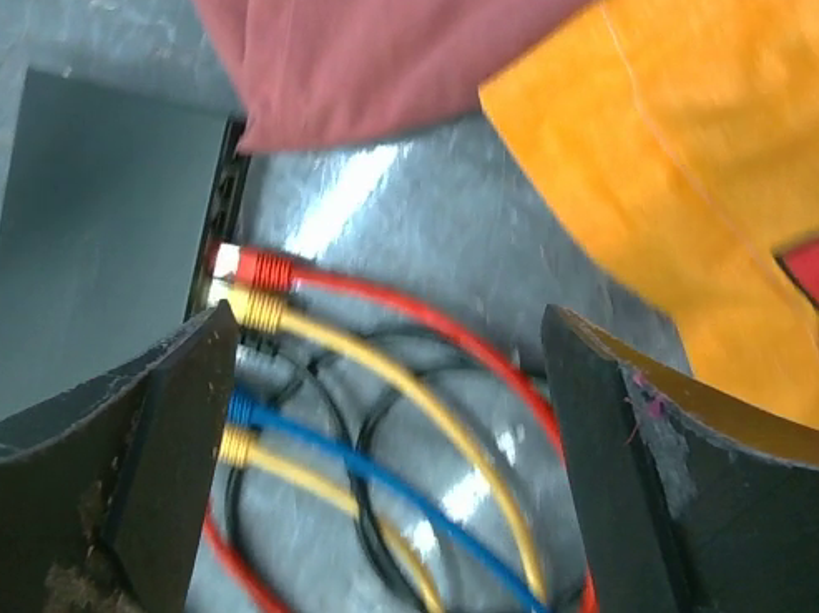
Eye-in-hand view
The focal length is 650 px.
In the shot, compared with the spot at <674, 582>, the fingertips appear higher.
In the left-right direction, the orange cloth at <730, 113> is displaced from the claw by 9.3 centimetres right.
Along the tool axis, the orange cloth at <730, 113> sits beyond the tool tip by 5.7 centimetres.
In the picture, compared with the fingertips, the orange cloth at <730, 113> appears higher.
